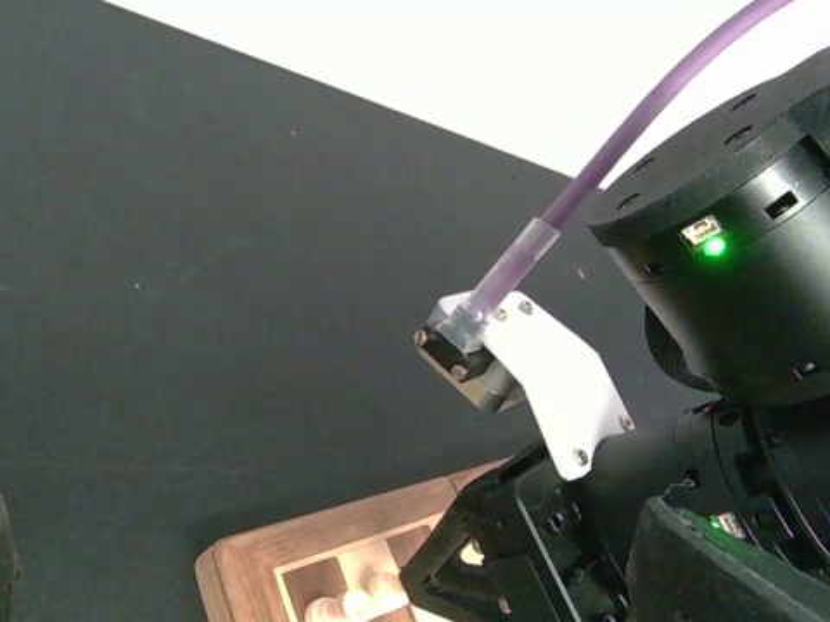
remaining TCP advance to the board at pixel (241, 583) = 13.2 centimetres
offset from gripper axis to the board at pixel (241, 583) = left: 3.6 centimetres, down: 15.4 centimetres
